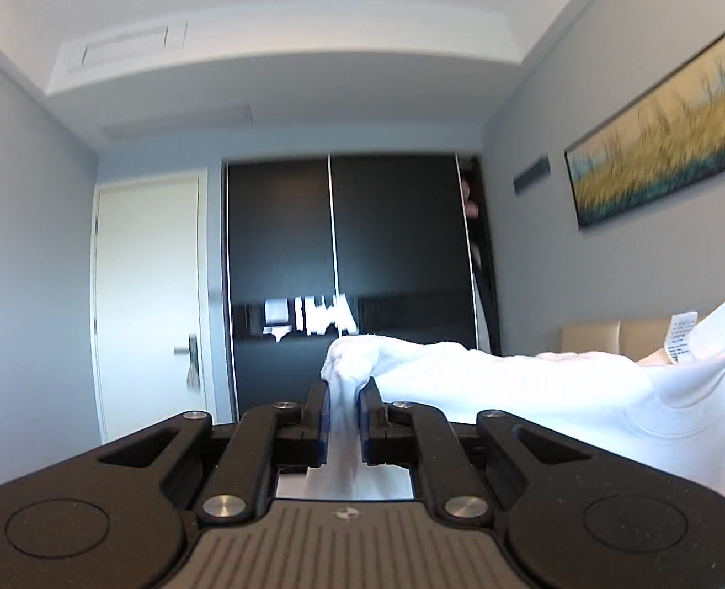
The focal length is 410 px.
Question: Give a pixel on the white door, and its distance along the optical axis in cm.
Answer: <149, 301>, 241 cm

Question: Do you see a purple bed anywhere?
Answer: no

